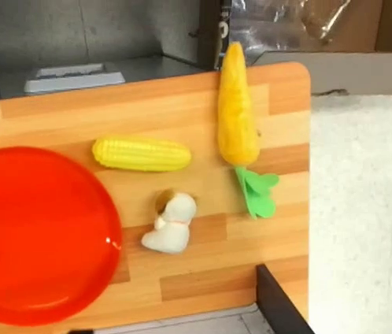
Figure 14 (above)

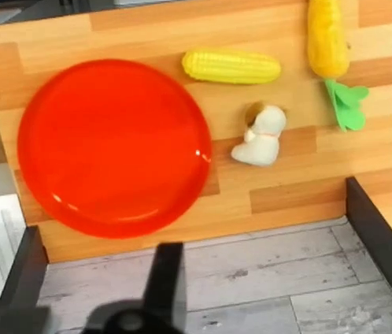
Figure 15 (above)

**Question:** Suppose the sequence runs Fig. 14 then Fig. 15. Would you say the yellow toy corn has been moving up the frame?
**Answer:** Yes

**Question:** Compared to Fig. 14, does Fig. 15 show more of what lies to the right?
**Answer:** No

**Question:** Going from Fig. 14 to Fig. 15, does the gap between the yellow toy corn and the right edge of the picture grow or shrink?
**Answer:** Shrink

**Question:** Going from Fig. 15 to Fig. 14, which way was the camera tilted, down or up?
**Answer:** Up

